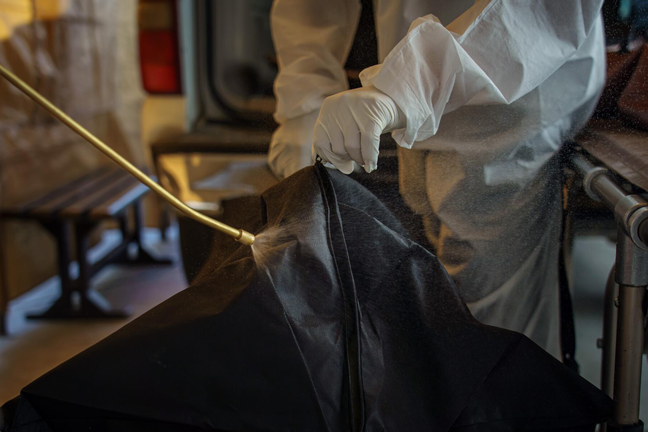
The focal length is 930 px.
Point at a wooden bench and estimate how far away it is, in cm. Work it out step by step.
Location: (80, 225)
Opposite edges: (75, 317), (99, 168)
Span in the image = sqrt((99 - 75)^2 + (317 - 168)^2) = 151 px
True span: about 42.8 cm
Distance = focal length * true span / span in the image = 930 * 42.8 / 151 = 263.6 cm
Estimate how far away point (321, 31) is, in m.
1.657
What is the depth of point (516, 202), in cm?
156.9
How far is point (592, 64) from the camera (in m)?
1.557
